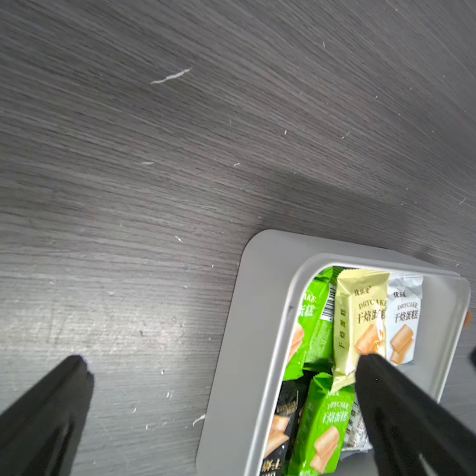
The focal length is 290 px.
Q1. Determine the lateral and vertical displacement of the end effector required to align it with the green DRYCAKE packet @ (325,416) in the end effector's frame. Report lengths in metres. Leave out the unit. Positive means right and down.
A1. [0.084, 0.135]

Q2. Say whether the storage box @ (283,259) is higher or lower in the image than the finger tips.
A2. higher

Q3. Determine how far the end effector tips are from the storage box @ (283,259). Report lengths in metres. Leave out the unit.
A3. 0.086

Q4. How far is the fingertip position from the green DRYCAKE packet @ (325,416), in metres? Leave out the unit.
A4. 0.172

